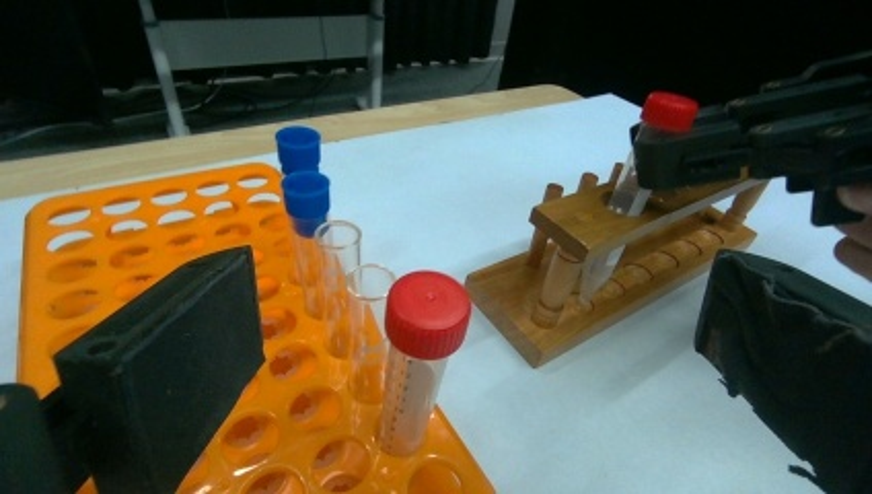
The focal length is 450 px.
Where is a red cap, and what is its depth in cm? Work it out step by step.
Pixel: (428, 311)
Edges: (427, 272), (427, 359)
Size in the image = 359 - 272 = 87 px
Physical size ≈ 2.1 cm
Distance from the camera = focal length × physical size / size in the image = 450 × 2.1 / 87 = 10.9 cm
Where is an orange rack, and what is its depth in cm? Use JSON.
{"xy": [114, 235], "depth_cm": 22.0}
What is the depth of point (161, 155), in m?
0.396
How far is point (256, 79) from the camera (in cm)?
203.6
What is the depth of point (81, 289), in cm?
18.7
